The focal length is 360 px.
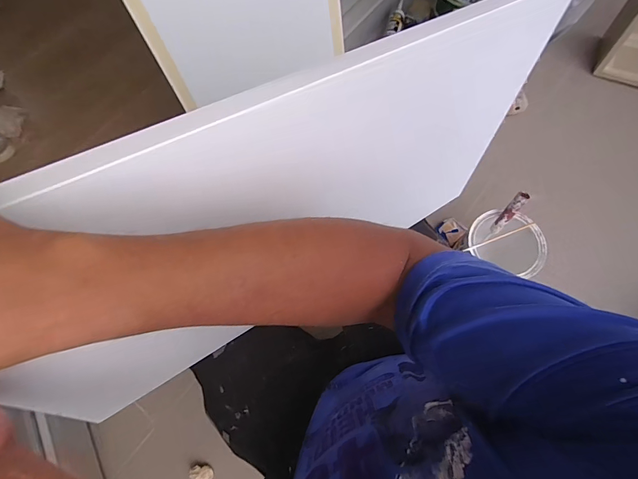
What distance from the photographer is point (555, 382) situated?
191mm

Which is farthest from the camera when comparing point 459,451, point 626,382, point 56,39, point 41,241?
point 56,39

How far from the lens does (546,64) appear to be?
45.67 inches

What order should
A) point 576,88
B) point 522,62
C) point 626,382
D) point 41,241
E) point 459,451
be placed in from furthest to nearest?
point 576,88, point 522,62, point 459,451, point 41,241, point 626,382

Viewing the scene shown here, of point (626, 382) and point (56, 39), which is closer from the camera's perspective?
point (626, 382)

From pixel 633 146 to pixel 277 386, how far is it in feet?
4.195

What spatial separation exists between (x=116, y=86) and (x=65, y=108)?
16.7cm

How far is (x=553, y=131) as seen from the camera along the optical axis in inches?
47.79

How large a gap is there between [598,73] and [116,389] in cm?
157.6

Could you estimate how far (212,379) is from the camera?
531 millimetres

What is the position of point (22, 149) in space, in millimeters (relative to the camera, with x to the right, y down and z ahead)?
(-861, -261, 1110)

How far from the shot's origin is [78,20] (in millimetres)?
1372

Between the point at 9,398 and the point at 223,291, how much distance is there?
0.897 ft

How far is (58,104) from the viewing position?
1.195 m

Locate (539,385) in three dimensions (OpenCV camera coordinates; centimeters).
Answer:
(12.3, 8.2, 19.7)

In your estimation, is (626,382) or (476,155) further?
(476,155)

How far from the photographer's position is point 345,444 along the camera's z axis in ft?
1.152

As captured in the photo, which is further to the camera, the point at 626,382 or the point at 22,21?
the point at 22,21

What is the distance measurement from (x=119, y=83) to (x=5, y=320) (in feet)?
4.284

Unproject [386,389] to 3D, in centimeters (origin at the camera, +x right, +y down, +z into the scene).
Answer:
(7.7, 17.0, 40.6)

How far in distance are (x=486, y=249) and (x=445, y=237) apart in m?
0.128

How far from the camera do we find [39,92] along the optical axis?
47.52 inches

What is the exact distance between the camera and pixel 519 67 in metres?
0.482
